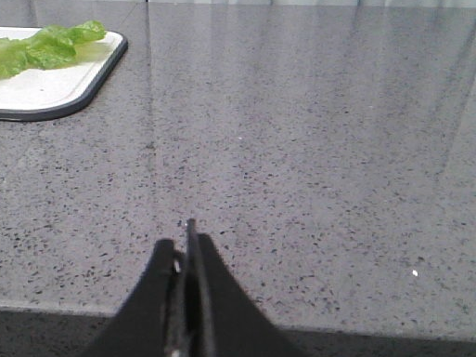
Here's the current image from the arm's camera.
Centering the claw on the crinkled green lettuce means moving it 12.7 centimetres to the left and 0.4 centimetres up.
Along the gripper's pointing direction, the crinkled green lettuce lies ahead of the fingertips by 35.5 centimetres.
